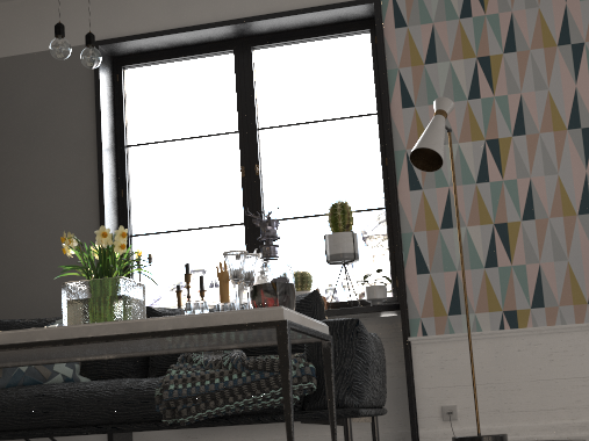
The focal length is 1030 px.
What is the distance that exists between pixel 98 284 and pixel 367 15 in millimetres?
3479

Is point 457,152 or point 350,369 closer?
point 350,369

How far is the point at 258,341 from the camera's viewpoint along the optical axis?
354cm

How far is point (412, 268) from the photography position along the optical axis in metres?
5.85

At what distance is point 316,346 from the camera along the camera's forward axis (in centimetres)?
424

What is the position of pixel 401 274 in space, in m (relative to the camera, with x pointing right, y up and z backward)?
(0.60, -0.31, -5.82)

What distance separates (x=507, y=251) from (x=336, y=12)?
5.81ft

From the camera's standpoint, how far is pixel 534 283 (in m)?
5.69

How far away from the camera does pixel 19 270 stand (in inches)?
251

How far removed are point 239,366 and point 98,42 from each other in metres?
3.02

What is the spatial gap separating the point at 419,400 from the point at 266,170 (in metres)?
33.2

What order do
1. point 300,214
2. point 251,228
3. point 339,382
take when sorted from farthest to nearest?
point 300,214, point 251,228, point 339,382

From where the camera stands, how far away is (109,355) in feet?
12.2

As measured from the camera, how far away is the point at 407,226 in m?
5.90

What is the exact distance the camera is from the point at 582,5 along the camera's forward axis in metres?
5.91

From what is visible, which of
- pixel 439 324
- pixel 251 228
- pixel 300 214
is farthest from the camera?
pixel 300 214

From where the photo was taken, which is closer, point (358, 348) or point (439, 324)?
point (358, 348)

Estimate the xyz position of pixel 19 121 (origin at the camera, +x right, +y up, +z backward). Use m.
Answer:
(-1.76, 0.64, -6.55)

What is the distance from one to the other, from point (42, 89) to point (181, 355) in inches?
105

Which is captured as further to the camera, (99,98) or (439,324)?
(99,98)

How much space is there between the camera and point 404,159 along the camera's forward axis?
19.6 ft

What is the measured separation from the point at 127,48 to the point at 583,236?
304 centimetres

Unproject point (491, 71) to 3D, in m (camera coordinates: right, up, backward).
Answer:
(1.13, 0.86, -5.95)
